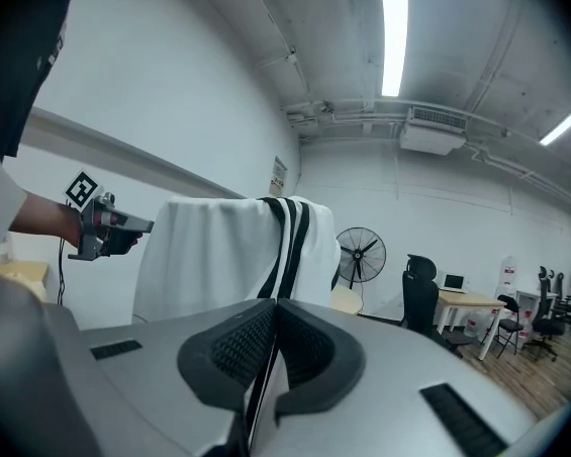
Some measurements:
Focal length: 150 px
In this image, the depth of the point at x=220, y=95 is roughly 1.028 metres.
Looking at the point at x=359, y=206 and the point at x=270, y=163, the camera sits closer to the point at x=270, y=163.
Comparing the point at x=227, y=265 with the point at x=316, y=122, the object at greater depth is the point at x=316, y=122.
From the camera's viewpoint, the closer of the point at x=172, y=110 and the point at x=184, y=188 is the point at x=172, y=110.
